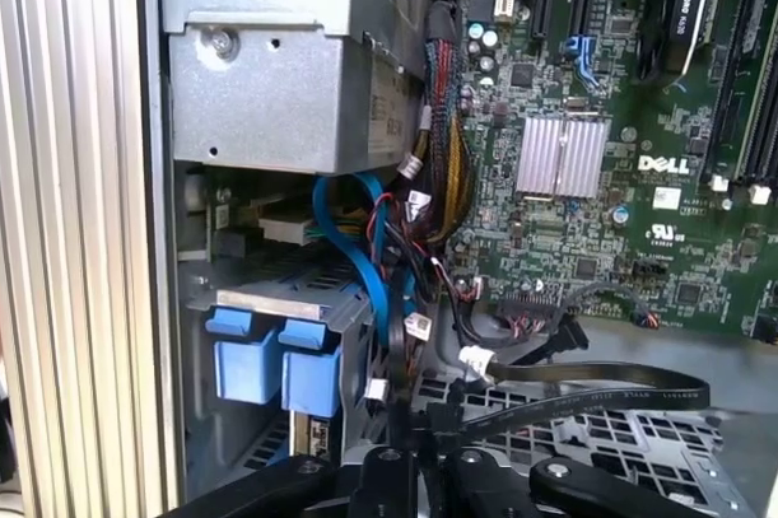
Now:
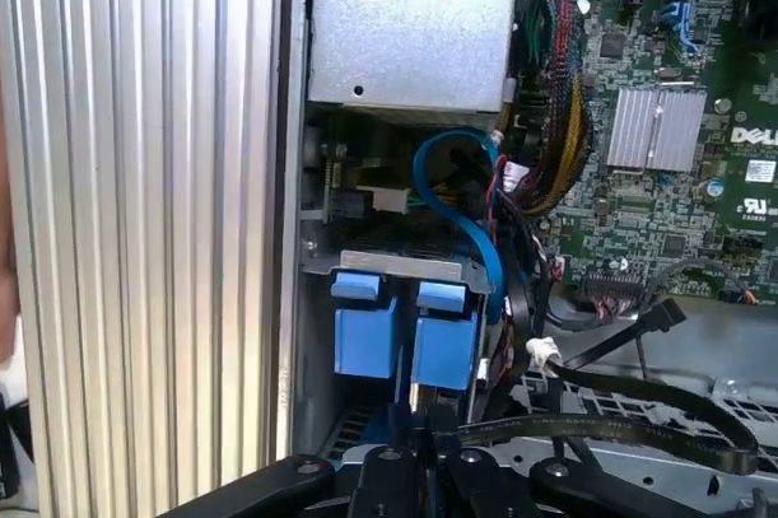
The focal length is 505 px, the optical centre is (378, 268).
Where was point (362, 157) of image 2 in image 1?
[248, 198]
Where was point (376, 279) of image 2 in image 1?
[248, 316]
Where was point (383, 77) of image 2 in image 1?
[234, 140]
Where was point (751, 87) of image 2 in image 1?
[656, 116]
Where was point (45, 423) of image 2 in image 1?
[24, 420]
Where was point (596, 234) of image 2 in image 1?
[512, 256]
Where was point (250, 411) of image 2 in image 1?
hidden
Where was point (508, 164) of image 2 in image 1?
[412, 194]
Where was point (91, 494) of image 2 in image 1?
[68, 484]
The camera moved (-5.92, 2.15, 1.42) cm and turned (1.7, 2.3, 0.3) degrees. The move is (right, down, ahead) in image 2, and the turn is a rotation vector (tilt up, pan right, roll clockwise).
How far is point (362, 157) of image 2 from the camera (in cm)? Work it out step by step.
Same point in image 1: (248, 198)
Lens distortion: small
Without the rotation = (248, 198) rotated by (-1.7, -2.3, -0.3) degrees = (226, 213)
Shift in x = 226 - 362 = -136 px
Pixels from centre = 226 - 378 = -152 px
Depth = (focal length * move right - pixels from centre * move ahead) / shift = (505 * (-5.92) - (-152) * 1.42) / (-136) = (-2989.6 - (-215.84)) / (-136) = -2773.76 / (-136) = 20.4 cm
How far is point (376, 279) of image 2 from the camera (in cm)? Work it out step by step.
Same point in image 1: (248, 316)
Lens distortion: small
Without the rotation = (248, 316) rotated by (-1.7, -2.3, -0.3) degrees = (226, 333)
Shift in x = 226 - 376 = -150 px
Pixels from centre = 226 - 378 = -152 px
Depth = (focal length * move right - pixels from centre * move ahead) / shift = (505 * (-5.92) - (-152) * 1.42) / (-150) = (-2989.6 - (-215.84)) / (-150) = -2773.76 / (-150) = 18.5 cm
